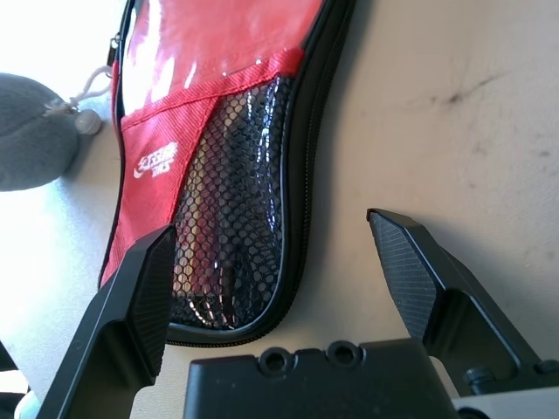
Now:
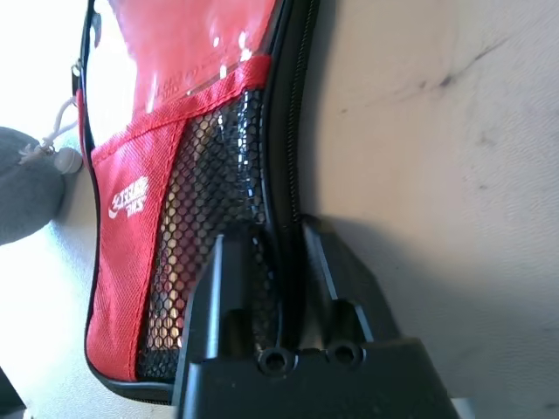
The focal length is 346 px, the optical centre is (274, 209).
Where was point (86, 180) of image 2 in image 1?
[104, 142]
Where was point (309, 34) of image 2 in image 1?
[341, 43]
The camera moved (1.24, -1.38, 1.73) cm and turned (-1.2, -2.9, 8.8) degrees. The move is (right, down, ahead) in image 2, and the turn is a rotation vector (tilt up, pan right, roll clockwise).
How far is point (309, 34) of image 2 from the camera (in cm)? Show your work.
In image 1: (341, 43)
Lens distortion: small
With the camera's turn undone = (341, 43) rotated by (1.2, 2.9, -8.8) degrees = (333, 23)
Shift in x = 333 - 309 = 24 px
Pixels from centre = 333 - 274 = 59 px
Depth = (focal length · move right - pixels from centre · move ahead) / shift = (346 · 1.24 - 59 · 1.73) / 24 = (429.04 - 102.07) / 24 = 326.97 / 24 = 13.6 cm
